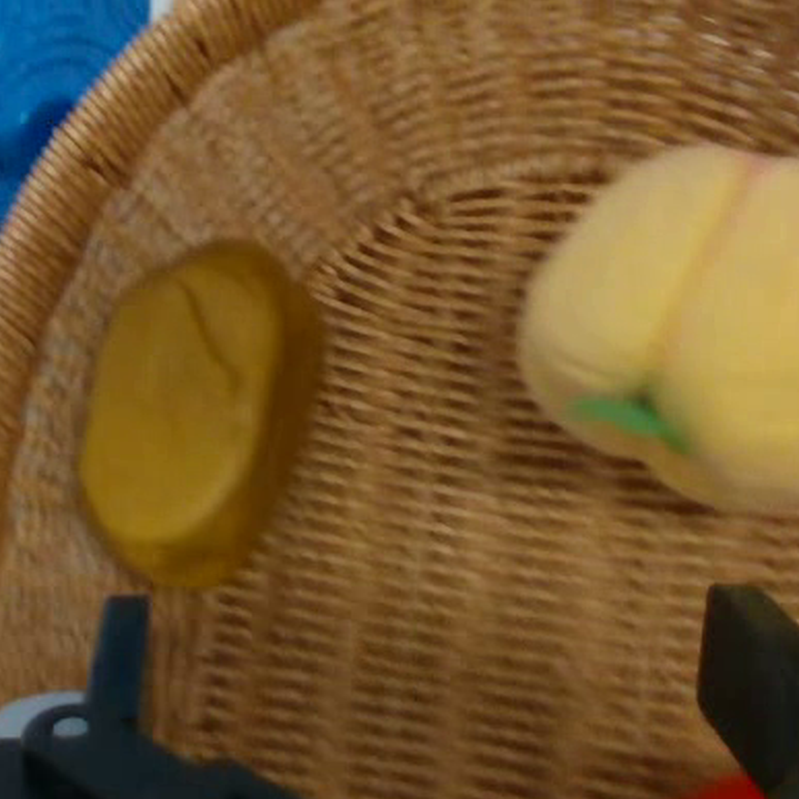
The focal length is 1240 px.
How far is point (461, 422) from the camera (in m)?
0.339
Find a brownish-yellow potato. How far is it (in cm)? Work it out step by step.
Pixel: (188, 413)
Opposite edges: (139, 573), (249, 244)
Span in the image = sqrt((249 - 139)^2 + (573 - 244)^2) = 347 px
Physical span: about 9.2 cm
Distance from the camera = focal length * physical span / span in the image = 1240 * 9.2 / 347 = 32.9 cm
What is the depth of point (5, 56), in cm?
52.7
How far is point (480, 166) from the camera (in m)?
0.351
